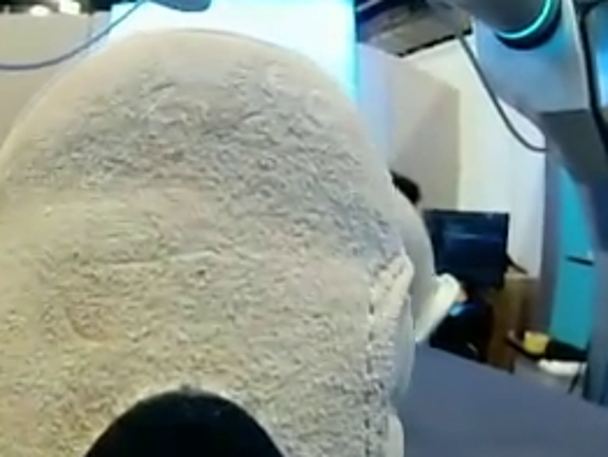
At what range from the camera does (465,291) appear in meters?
2.53

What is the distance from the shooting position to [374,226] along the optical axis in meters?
0.07

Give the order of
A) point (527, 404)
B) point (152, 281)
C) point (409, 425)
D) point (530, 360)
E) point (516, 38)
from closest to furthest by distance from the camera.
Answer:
point (152, 281)
point (409, 425)
point (527, 404)
point (516, 38)
point (530, 360)

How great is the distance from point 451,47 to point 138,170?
11.980 ft

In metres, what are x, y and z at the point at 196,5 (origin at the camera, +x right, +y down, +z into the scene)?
(-0.153, -0.363, 0.723)

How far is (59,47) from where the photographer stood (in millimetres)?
2023

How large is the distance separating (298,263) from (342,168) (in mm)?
16

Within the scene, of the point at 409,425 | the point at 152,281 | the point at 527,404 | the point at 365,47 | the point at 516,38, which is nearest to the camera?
the point at 152,281

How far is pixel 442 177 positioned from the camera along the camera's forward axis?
3.05m

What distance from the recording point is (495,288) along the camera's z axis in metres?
2.39

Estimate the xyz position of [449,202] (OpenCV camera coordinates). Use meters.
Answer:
(0.958, -0.179, 3.126)

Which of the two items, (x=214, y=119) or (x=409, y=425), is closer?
(x=214, y=119)

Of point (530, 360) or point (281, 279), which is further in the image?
point (530, 360)

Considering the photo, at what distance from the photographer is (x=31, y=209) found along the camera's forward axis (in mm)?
57

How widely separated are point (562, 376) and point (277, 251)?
191.6 cm

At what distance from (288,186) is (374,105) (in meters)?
2.60

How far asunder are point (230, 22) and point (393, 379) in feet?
6.70

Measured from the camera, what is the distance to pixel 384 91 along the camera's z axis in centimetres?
261.8

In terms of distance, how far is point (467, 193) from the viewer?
3.21 metres

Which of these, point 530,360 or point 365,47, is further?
point 365,47

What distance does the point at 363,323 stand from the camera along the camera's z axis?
0.06 m

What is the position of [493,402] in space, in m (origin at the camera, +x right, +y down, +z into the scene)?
(0.134, 0.110, 0.301)

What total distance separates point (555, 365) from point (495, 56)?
4.767ft
